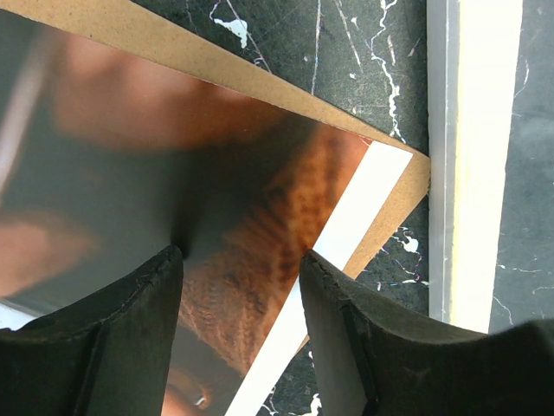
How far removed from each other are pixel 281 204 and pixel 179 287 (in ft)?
0.165

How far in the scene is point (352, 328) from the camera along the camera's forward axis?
7.9 cm

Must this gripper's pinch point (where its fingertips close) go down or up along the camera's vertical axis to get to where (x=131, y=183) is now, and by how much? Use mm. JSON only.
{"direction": "up", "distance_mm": 28}

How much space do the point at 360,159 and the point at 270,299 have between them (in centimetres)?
7.2

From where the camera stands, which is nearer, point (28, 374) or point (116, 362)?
point (28, 374)

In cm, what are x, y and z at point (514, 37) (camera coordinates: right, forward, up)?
(5.9, 9.8, 4.3)

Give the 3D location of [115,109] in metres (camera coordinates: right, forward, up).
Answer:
(-0.053, 0.119, 0.032)

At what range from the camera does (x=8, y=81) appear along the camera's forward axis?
11.2 cm

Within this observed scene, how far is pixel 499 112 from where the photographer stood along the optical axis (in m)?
0.108

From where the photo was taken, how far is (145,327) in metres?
0.092

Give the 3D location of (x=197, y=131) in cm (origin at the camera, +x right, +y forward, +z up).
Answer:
(-2.7, 12.4, 2.6)

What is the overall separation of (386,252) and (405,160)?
0.041 metres

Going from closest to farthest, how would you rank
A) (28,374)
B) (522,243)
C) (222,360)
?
(28,374), (522,243), (222,360)

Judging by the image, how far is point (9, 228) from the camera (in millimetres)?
139

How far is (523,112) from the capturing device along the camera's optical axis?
0.130 metres

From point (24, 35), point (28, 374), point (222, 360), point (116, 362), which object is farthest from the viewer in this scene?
point (222, 360)

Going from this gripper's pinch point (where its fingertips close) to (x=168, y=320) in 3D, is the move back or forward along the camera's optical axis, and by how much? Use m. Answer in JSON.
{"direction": "back", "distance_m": 0.029}

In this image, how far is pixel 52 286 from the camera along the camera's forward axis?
15.4 centimetres

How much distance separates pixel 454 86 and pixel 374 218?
0.180 feet

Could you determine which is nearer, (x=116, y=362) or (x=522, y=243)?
(x=116, y=362)

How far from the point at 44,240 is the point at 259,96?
0.338ft

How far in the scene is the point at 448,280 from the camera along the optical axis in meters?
0.143

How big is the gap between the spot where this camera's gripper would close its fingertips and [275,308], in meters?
0.033

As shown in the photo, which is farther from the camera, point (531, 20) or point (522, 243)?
point (522, 243)

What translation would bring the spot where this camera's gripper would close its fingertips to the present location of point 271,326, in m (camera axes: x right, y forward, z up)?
(0.012, 0.022, -0.035)

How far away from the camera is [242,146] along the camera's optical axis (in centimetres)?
12.8

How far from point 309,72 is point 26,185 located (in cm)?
10.9
